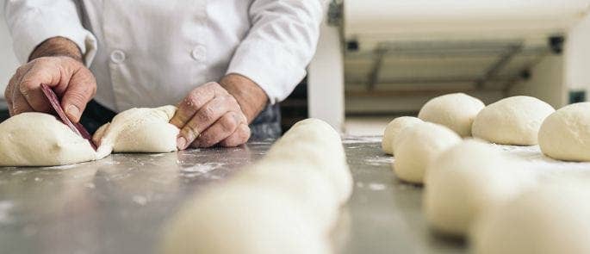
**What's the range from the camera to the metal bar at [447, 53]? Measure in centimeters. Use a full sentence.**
The distance between the lens and the metal bar at [447, 53] is 172.0 centimeters.

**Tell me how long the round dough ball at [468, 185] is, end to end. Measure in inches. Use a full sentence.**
Measured along its longest side, the round dough ball at [468, 185] is about 4.0 inches.

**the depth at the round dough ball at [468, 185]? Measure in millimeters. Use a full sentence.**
The camera sees the round dough ball at [468, 185] at a depth of 698 millimeters.

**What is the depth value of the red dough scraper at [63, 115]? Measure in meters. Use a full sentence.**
The red dough scraper at [63, 115] sits 1.043 meters from the camera.

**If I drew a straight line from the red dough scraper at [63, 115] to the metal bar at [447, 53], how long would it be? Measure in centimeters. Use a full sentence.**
Taking depth into account, the red dough scraper at [63, 115] and the metal bar at [447, 53] are 99.4 centimeters apart.

